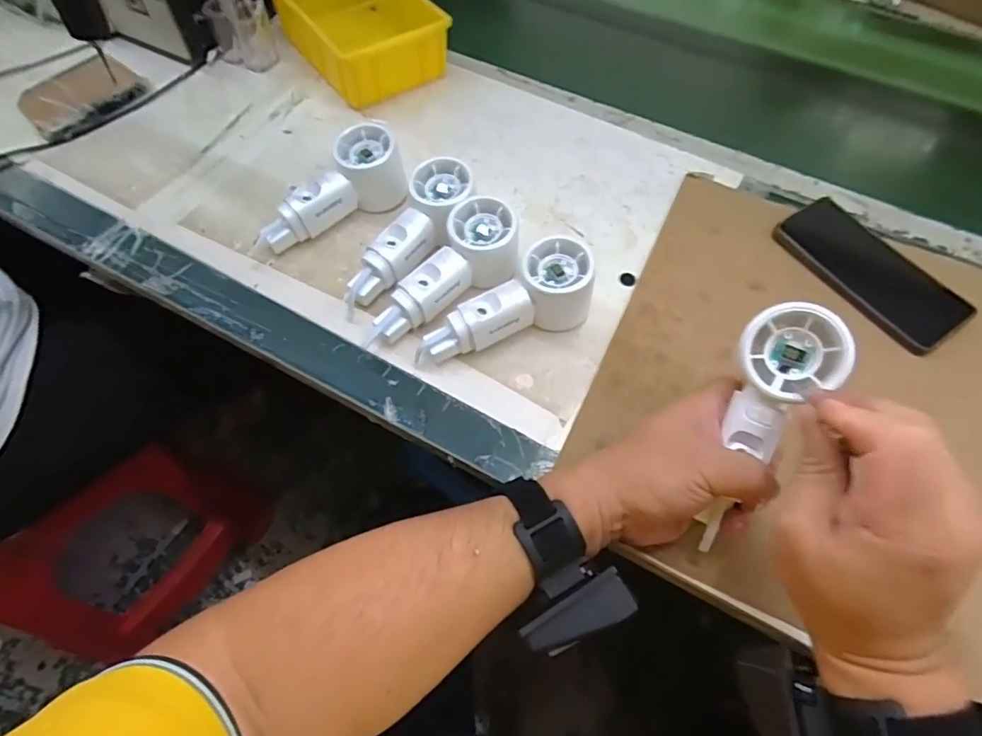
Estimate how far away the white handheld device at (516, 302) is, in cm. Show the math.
Opposite edges: (422, 338), (592, 294)
Real size: about 14.1 cm
Apparent size = sqrt((592 - 422)^2 + (338 - 294)^2) = 176 px
Focal length: about 540 px
Depth = focal length * real size / apparent size = 540 * 14.1 / 176 = 43.3 cm
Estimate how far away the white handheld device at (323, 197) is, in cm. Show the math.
Opposite edges: (254, 242), (407, 181)
Real size: about 15.0 cm
Apparent size = sqrt((407 - 254)^2 + (242 - 181)^2) = 165 px
Depth = focal length * real size / apparent size = 540 * 15.0 / 165 = 49.1 cm
